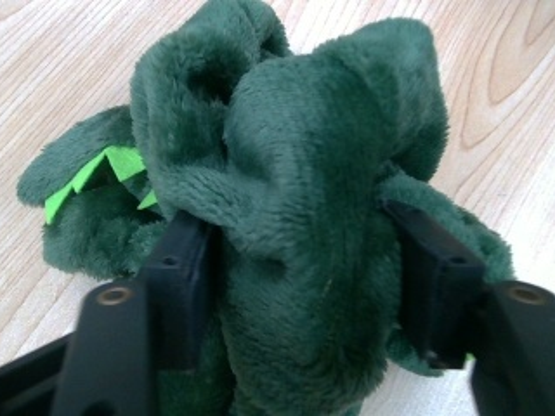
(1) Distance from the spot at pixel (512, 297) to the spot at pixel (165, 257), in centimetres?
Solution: 6.4 cm
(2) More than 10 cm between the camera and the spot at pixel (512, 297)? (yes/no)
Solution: no
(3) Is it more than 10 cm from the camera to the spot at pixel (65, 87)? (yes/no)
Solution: yes
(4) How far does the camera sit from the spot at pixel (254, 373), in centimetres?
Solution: 7.9 cm
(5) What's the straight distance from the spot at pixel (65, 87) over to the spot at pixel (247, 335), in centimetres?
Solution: 15.6 cm
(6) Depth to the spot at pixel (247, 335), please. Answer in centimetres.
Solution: 8.0 cm
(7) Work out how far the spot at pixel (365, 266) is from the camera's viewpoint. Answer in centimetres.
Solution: 8.2 cm
